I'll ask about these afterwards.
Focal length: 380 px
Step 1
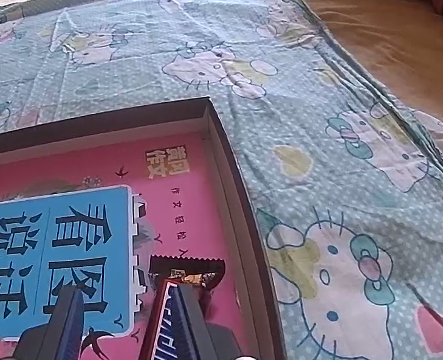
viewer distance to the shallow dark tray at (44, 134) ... 27cm.
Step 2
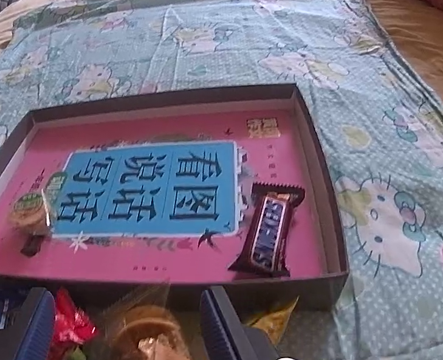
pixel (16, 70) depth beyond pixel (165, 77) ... 8cm.
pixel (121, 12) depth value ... 66cm.
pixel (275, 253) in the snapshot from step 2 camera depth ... 23cm.
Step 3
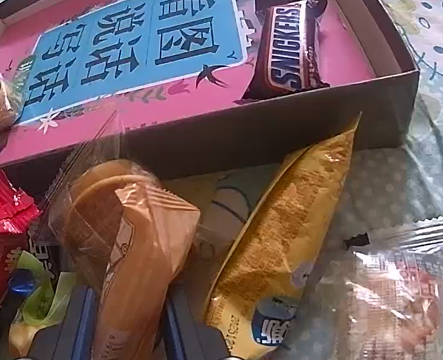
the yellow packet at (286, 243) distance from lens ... 12cm.
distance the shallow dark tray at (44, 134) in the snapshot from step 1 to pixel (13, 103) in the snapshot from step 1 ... 12cm.
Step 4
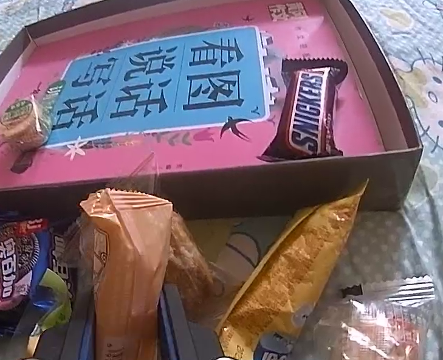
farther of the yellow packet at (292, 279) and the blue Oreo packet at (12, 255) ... The blue Oreo packet.
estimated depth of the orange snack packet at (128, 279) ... 10cm.
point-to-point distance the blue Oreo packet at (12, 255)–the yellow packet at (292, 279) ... 13cm.
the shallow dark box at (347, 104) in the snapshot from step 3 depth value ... 13cm.
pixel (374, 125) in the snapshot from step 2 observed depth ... 37cm.
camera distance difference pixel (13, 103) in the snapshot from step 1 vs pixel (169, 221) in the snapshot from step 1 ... 11cm.
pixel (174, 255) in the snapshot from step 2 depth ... 26cm.
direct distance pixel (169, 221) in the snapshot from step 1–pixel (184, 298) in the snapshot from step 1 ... 13cm.
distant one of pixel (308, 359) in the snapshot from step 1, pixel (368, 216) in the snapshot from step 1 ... Pixel (368, 216) in the snapshot from step 1.
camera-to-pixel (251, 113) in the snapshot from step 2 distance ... 38cm.
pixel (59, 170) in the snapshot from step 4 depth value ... 22cm.
